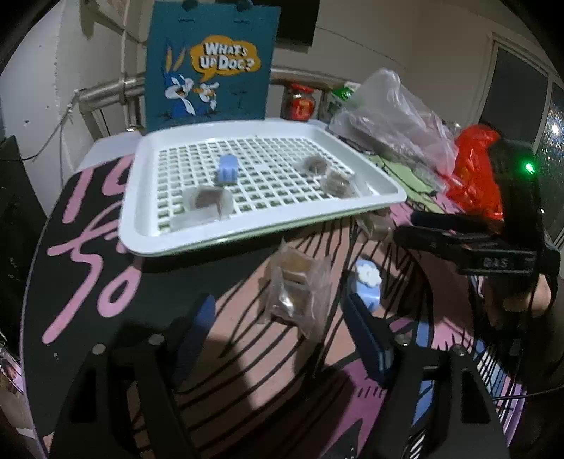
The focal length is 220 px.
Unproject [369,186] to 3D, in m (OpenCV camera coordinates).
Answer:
(0.129, -0.074, 0.285)

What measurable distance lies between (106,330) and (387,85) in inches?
22.37

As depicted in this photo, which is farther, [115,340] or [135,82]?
[135,82]

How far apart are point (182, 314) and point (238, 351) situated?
47mm

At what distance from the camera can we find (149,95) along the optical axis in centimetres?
28.1

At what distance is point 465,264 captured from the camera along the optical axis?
0.357 ft

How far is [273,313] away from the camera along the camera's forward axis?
144 millimetres

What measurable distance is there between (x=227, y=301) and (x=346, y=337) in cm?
9.1

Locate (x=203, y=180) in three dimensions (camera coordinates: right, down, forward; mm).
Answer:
(-86, -65, 229)

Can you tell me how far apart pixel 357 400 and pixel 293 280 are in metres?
0.098

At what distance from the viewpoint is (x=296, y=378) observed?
0.117m

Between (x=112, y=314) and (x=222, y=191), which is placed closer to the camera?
(x=112, y=314)

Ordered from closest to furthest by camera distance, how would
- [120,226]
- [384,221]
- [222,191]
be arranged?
[120,226] → [222,191] → [384,221]

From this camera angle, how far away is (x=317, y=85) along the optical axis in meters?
0.518

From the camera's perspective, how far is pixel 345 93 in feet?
1.551

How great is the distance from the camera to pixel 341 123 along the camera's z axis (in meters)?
0.430

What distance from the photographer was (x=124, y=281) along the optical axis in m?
0.140

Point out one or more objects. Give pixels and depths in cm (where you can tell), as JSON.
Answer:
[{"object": "red jar", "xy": [300, 104], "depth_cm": 47.5}, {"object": "white slotted tray", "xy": [141, 233]}, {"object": "red bag", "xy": [476, 170]}, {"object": "small blue box", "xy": [228, 170], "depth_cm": 21.0}]
